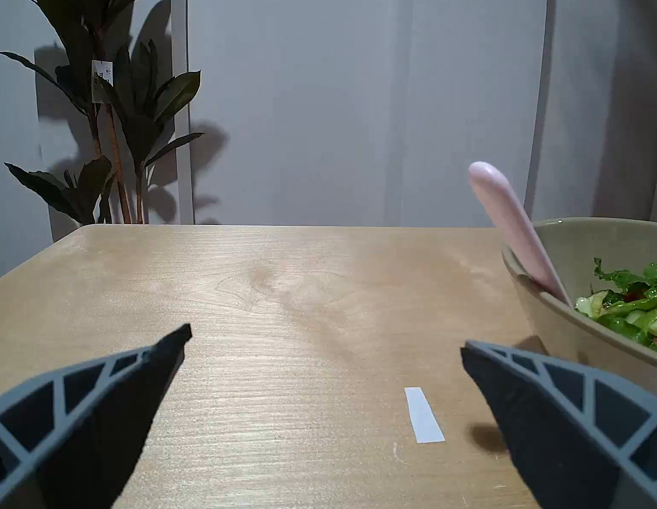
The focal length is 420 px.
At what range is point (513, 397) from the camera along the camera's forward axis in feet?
0.30

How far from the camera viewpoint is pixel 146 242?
0.49 meters

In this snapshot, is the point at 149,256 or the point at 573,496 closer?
the point at 573,496

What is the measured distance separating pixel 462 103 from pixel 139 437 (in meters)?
1.74

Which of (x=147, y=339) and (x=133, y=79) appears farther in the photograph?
(x=133, y=79)

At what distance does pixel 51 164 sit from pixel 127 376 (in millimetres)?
1864

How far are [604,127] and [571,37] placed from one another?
1.510ft

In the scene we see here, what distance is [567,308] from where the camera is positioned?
156 mm

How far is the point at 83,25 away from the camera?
3.786ft

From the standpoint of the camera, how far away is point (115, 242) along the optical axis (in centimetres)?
48.7

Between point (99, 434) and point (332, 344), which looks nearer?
point (99, 434)

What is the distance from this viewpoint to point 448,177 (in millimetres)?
1709

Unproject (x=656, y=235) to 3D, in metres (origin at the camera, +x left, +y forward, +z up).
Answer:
(-0.225, 0.258, 0.011)

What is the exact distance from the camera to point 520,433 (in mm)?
90

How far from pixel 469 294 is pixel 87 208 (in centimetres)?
124.9

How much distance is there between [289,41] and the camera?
1603 mm

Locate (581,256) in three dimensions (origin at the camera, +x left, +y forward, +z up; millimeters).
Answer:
(-172, 268, -2)
